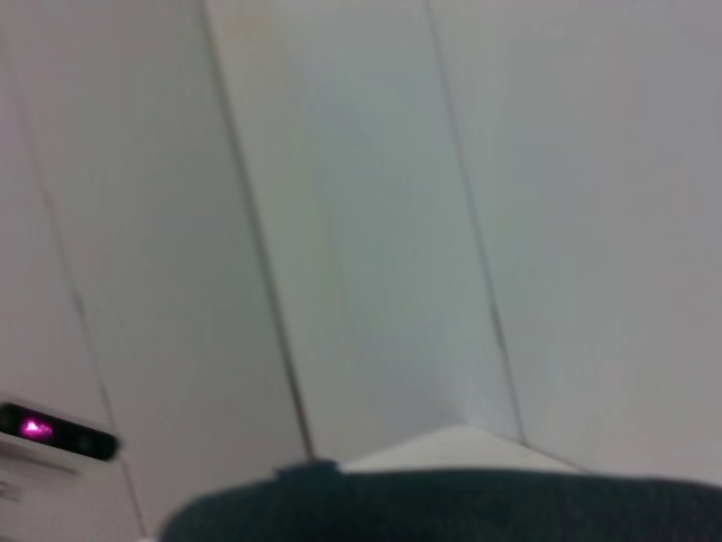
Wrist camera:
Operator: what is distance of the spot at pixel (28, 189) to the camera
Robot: 1.32 meters
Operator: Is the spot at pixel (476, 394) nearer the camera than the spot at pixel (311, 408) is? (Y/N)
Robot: Y
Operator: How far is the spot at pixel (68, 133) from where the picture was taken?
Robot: 1.34 meters
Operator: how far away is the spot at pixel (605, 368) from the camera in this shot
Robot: 0.59 meters
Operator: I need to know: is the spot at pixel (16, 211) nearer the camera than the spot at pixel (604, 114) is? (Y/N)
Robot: N
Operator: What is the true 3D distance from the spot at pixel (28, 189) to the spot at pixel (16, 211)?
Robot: 0.05 meters
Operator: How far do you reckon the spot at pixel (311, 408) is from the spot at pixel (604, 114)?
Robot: 0.99 meters
